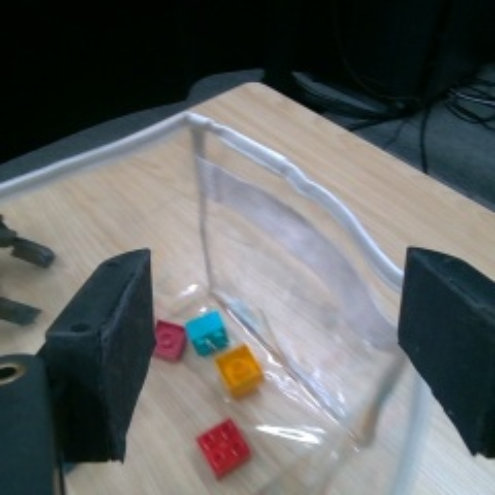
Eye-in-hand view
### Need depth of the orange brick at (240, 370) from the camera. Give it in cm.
Approx. 37.0 cm

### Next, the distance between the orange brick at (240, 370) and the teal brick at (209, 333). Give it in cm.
Approx. 4.1 cm

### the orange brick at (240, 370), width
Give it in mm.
Approx. 32 mm

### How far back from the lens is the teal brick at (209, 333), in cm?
Approx. 38.2 cm

